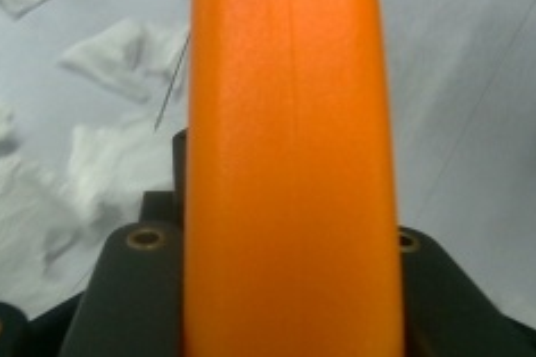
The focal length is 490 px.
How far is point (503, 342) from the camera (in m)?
0.06
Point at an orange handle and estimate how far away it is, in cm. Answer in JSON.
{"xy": [294, 299], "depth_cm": 6.2}
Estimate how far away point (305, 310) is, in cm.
6.2
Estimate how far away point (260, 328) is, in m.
0.06
